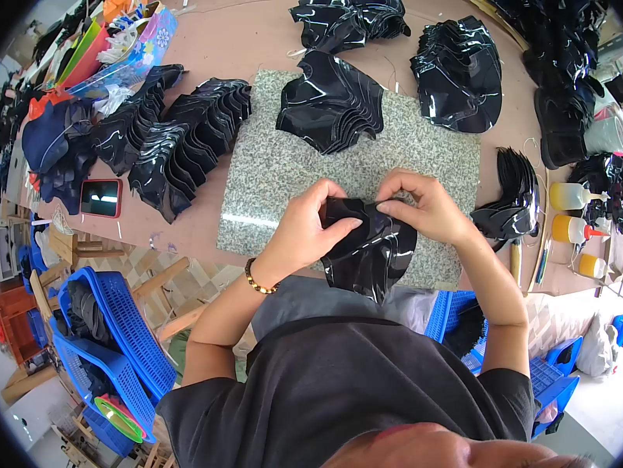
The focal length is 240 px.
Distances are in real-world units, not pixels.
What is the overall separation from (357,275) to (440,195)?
156 mm

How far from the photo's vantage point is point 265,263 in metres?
0.27

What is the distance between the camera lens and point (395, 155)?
328 mm

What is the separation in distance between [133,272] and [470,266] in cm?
143.0

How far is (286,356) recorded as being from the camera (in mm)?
227

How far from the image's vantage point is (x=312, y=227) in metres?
0.26

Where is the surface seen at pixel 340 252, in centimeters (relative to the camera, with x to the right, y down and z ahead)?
(4.1, 2.6, 34.0)

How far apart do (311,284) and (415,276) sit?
171 mm

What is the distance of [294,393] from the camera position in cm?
19.2

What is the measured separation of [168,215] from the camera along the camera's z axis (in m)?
0.35

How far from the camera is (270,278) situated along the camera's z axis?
0.28m

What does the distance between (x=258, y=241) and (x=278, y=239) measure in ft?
0.28

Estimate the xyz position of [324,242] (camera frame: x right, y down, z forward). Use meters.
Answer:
(0.015, 0.010, 0.272)

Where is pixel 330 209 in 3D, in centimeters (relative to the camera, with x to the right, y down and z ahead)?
(2.3, -3.0, 29.4)

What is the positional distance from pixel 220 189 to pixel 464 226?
354 mm

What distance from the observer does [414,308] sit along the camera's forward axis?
0.39m

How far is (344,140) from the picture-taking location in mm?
279
